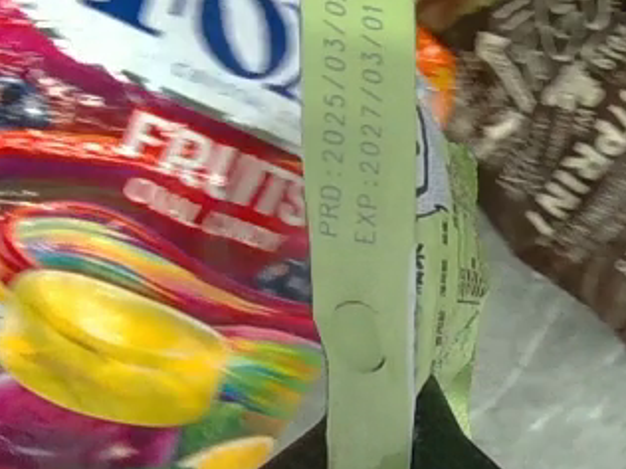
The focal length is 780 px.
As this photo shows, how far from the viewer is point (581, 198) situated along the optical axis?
212mm

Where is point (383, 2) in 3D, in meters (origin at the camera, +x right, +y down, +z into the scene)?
(0.007, -0.024, 0.082)

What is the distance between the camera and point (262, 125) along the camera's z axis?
161 mm

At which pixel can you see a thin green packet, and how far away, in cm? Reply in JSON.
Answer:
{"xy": [363, 179], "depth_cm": 8.2}

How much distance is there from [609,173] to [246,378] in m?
0.114

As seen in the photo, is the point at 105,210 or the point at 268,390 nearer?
the point at 105,210

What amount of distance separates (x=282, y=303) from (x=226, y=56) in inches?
2.25

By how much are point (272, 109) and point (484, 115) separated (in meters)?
0.071

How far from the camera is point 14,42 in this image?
14.4cm

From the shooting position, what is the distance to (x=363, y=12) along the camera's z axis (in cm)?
8.2

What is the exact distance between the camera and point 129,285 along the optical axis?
0.163m

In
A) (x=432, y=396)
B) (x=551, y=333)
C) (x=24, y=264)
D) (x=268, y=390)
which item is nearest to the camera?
(x=432, y=396)

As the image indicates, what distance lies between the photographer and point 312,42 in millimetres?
81

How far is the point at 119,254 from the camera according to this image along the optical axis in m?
0.160

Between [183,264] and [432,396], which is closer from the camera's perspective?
[432,396]

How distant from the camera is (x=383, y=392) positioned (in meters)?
0.082

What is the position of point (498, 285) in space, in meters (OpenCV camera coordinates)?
(0.070, 0.019, 0.288)

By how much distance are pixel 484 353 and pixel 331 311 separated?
22.8 centimetres
